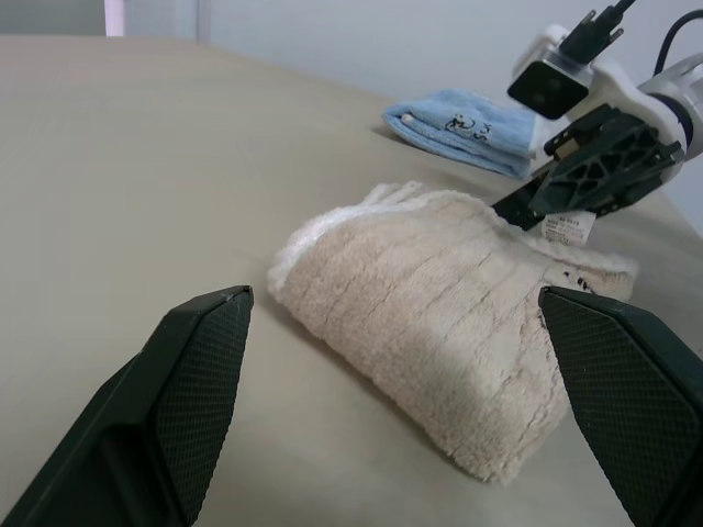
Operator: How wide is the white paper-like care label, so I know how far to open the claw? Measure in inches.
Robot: 0.7 inches
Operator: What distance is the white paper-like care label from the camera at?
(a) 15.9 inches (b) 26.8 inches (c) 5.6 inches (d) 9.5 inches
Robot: (d)
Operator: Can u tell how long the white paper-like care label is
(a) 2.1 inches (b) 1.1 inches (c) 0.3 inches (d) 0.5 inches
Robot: (b)
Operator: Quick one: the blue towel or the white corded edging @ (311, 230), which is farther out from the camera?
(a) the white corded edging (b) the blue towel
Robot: (b)
